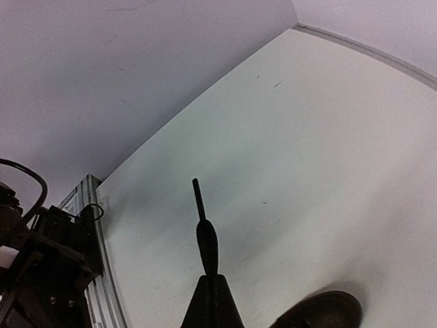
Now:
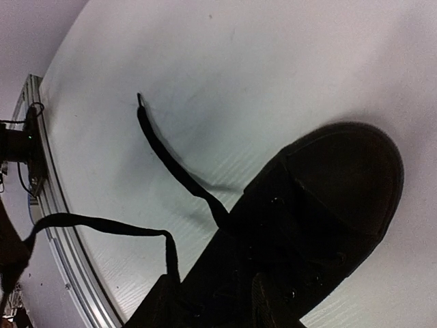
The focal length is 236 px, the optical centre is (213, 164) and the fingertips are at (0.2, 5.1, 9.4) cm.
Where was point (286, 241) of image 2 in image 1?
out of view
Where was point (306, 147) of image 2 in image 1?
[312, 304]
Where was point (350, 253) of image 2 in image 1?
out of view
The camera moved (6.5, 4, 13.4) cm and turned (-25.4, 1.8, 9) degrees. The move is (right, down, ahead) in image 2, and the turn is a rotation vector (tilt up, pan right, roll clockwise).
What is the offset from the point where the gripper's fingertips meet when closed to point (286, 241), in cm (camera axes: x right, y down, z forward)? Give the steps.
In image 1: out of view, so can't triangulate
Depth by eye ≈ 12.0 cm
Right of the camera ≈ 4.0 cm
Down from the camera ≈ 4.2 cm
Offset = (right, down, depth) − fingertips = (4.0, 4.2, 12.0) − (0.2, 5.1, 9.4) = (3.8, -0.9, 2.6) cm
Between the fingers? no
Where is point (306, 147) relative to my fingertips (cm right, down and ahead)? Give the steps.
In image 1: (312, 304)
Lens distortion: too large to triangulate
Depth by eye ≈ 12.7 cm
Right of the camera ≈ 5.3 cm
Down from the camera ≈ -1.0 cm
Offset = (right, down, depth) − fingertips = (5.3, -1.0, 12.7) − (0.2, 5.1, 9.4) = (5.1, -6.1, 3.3) cm
Between the fingers? no
